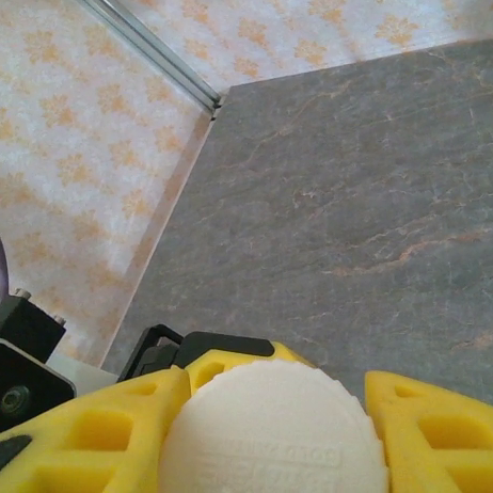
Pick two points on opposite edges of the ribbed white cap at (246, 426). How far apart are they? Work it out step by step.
True size: about 3.5 cm
Edge pixels: (172, 426), (372, 426)
Size in pixels = 372 - 172 = 200 px
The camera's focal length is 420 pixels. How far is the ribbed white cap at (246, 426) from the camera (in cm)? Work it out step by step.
Depth = focal length * true size / size in pixels = 420 * 3.5 / 200 = 7.3 cm
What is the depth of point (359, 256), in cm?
46.7
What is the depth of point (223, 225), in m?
0.636
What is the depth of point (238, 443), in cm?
7.3
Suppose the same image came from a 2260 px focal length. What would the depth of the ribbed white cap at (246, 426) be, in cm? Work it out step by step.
Depth = focal length * true size / size in pixels = 2260 * 3.5 / 200 = 39.5 cm
